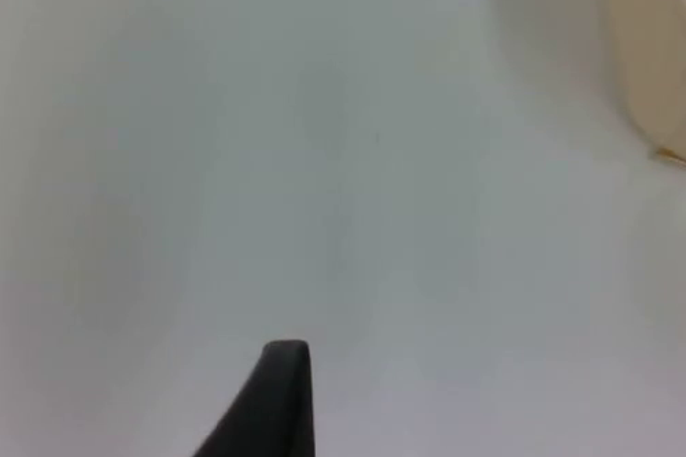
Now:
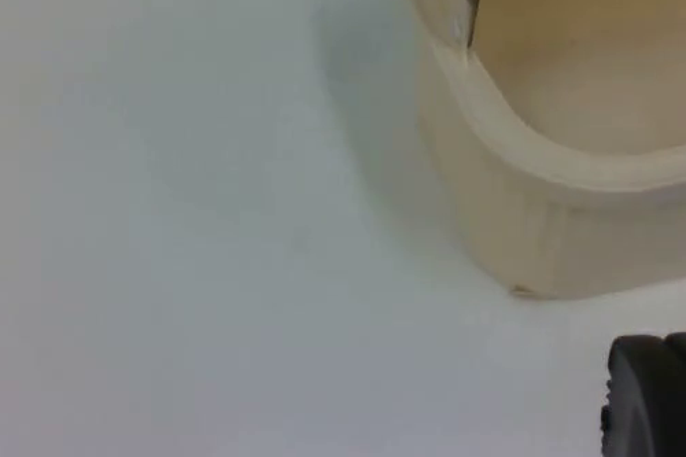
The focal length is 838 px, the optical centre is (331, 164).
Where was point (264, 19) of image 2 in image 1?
out of view
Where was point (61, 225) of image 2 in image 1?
[144, 16]
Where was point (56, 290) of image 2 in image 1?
[141, 96]
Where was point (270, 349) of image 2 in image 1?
[379, 195]
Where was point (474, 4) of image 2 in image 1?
out of view
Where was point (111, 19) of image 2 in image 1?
out of view
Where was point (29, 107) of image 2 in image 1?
out of view
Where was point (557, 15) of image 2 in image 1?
out of view
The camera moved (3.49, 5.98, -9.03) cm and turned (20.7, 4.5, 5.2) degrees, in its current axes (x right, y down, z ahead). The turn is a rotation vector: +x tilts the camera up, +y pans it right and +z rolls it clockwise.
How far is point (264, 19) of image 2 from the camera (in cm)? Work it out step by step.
Same point in image 1: out of view, so can't triangulate
Depth ≈ 67.5 cm
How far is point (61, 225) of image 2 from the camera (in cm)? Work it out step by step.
Same point in image 1: (144, 16)
Lens distortion: small
With the camera's turn undone = (144, 16) rotated by (-20.7, -4.5, -5.2) degrees = (73, 343)
Shift in y = 343 - 225 = 118 px
Pixels from centre = 343 - 164 = 179 px
Depth = (focal length * move down - pixels from centre * move ahead) / shift = (838 * 5.98 - 179 * (-9.03)) / 118 = (5011.24 - (-1616.37)) / 118 = 6627.61 / 118 = 56.2 cm
